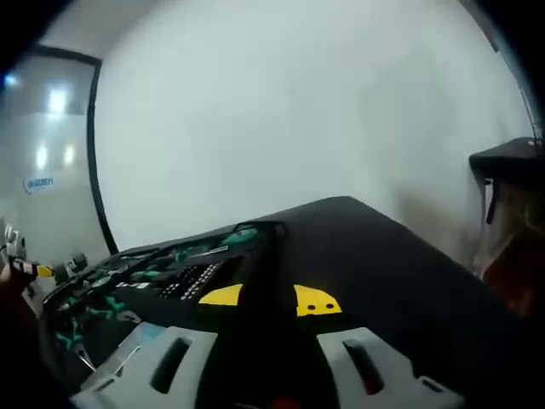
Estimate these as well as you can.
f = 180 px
Query: Could you estimate how far the spot at pixel (185,117) is from the camera? (Unit: mm) A rough figure will do. Spell it out.
Result: Five hundred sixty-one millimetres
Query: Could you estimate how far the plain white wall @ (281,119) is from the camera? (Unit: mm) A rough figure will do. Spell it out.
Result: Five hundred seventeen millimetres
Query: Could you estimate how far the spot at pixel (136,195) is from the camera? (Unit: mm) A rough figure will do. Spell it out.
Result: Six hundred seventy-two millimetres
Query: Could you estimate how far the spot at pixel (211,274) is from the camera? (Unit: mm) A rough figure will do. Spell it out.
Result: One hundred seventy-nine millimetres
Query: Could you estimate how far the spot at pixel (187,279) is from the camera? (Unit: mm) A rough figure will do. Spell it out.
Result: One hundred eighty-five millimetres
Query: Could you estimate how far the spot at pixel (184,75) is from the camera? (Unit: mm) A rough figure will do. Spell it out.
Result: Five hundred twenty-one millimetres
